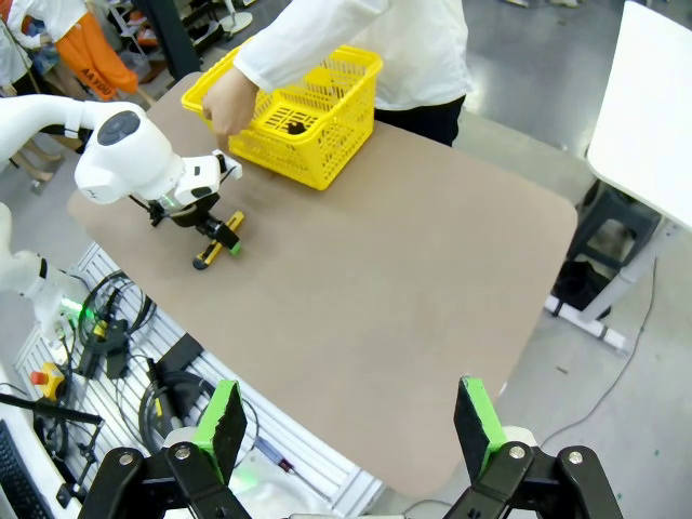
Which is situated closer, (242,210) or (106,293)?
(242,210)

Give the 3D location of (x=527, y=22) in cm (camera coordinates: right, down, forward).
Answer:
(139.1, -189.8, 238.1)

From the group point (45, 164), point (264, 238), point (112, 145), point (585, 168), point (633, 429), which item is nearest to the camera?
point (112, 145)

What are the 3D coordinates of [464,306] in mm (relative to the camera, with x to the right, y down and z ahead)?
(191, 61, 615)

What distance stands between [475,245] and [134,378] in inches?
31.67

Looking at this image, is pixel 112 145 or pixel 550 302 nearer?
pixel 112 145

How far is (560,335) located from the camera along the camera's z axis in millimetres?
1437

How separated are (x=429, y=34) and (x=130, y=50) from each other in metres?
3.441

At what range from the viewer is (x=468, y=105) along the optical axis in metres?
2.045

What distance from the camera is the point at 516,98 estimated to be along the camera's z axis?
2023 mm

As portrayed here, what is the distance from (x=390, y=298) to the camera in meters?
0.644

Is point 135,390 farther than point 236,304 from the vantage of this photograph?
Yes

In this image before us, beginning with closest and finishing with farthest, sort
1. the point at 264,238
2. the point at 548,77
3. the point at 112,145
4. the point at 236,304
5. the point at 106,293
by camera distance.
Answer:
1. the point at 112,145
2. the point at 236,304
3. the point at 264,238
4. the point at 106,293
5. the point at 548,77

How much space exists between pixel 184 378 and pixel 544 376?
1295mm

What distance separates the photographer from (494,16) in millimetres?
2455

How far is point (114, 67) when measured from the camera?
82.79 inches

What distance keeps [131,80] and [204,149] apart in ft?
6.803

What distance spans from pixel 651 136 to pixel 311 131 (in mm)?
816

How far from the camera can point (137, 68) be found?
8.933ft

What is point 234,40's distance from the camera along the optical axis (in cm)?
280.0

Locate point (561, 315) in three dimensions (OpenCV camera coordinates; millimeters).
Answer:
(887, 191, 1449)

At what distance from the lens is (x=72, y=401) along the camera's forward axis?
31.84 inches

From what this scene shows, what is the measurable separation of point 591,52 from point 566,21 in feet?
1.532
